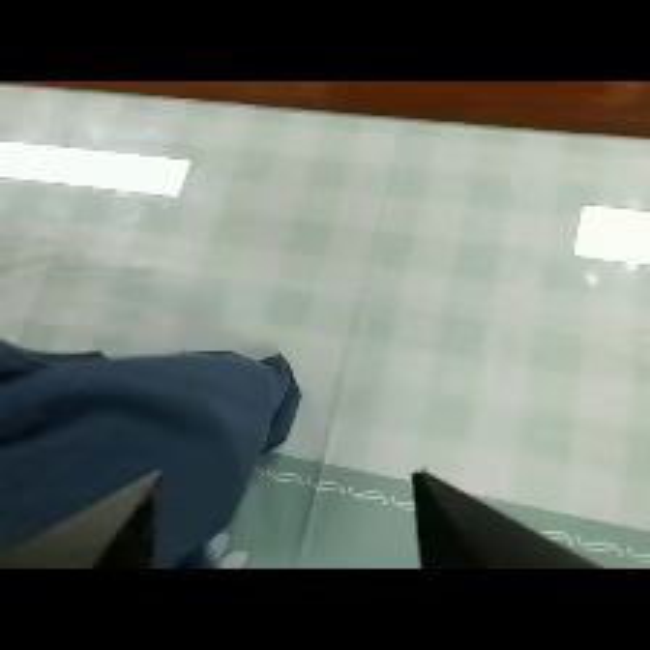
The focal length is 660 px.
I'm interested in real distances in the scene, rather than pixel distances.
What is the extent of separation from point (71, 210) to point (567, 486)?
55.2 cm

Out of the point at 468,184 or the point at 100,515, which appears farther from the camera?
the point at 468,184

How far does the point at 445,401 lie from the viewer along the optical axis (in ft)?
1.848

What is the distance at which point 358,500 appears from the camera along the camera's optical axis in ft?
1.776

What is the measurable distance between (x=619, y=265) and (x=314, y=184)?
0.965 ft

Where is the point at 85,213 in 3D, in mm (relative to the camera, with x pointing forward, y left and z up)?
(707, 209, 157)

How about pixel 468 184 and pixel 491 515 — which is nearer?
pixel 491 515

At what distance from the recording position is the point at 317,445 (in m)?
0.566

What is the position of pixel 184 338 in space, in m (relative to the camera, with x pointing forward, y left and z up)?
(0.628, 0.093, 0.022)

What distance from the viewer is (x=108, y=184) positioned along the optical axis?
0.719 m

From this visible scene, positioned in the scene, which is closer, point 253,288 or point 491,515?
point 491,515

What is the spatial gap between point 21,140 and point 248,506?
0.507 metres

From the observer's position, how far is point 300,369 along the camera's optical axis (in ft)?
1.959

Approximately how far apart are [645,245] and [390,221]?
0.225 metres

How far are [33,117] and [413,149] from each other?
0.441 meters

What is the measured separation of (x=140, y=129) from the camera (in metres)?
0.744

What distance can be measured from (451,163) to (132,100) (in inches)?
14.58

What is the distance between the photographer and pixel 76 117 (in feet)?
2.514

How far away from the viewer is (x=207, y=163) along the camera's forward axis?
70.8cm

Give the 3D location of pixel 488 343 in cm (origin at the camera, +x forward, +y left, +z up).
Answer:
(57.8, -18.0, 1.5)

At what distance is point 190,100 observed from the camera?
0.750 metres
